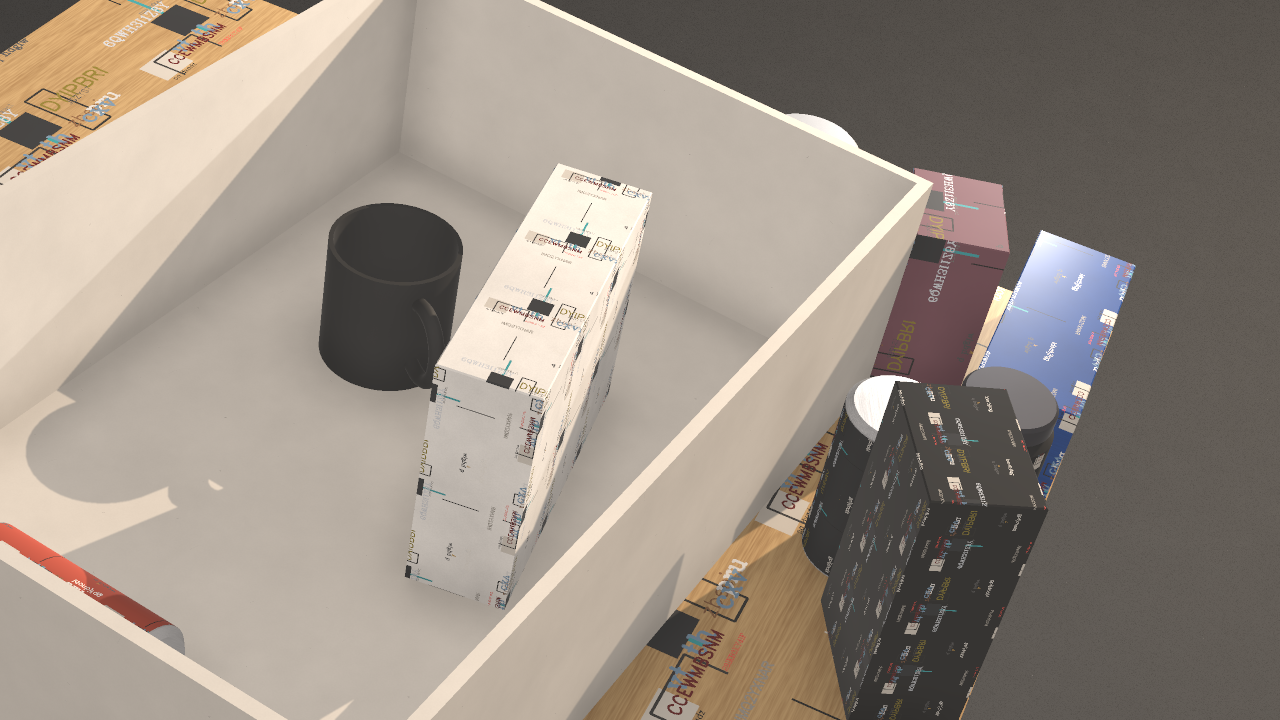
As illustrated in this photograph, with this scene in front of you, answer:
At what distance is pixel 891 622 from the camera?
106.8 centimetres

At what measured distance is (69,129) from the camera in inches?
56.03

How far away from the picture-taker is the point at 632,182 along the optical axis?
4.490 ft

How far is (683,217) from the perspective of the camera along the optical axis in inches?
53.58

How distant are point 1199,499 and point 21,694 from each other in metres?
1.922

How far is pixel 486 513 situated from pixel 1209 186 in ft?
7.633

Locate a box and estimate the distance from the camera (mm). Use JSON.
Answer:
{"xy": [930, 552], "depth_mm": 1034}

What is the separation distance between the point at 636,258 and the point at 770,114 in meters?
0.143

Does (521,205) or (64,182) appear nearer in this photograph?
(64,182)

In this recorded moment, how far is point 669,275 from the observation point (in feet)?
4.571

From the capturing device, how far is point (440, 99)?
142.2cm

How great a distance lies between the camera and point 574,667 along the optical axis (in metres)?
1.025

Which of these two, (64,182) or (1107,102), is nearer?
(64,182)

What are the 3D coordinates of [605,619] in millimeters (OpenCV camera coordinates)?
(-18, 136, 1036)

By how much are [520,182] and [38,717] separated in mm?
603

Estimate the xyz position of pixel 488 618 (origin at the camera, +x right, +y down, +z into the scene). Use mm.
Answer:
(-87, 148, 1131)

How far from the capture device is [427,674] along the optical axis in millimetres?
1092

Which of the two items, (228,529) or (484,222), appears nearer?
(228,529)
